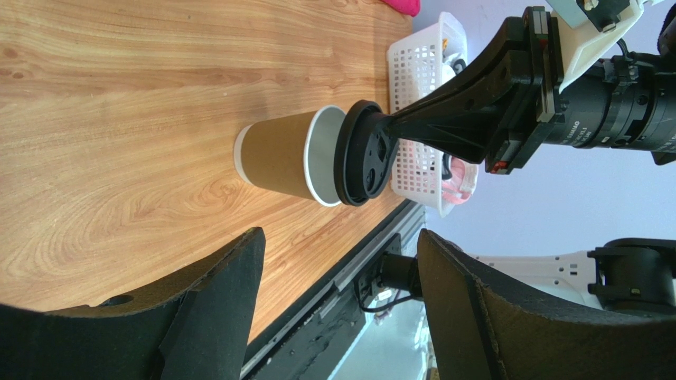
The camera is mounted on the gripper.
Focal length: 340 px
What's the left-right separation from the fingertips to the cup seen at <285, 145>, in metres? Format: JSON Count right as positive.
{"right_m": -0.047}
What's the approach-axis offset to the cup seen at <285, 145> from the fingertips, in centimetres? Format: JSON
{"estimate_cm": 12.7}
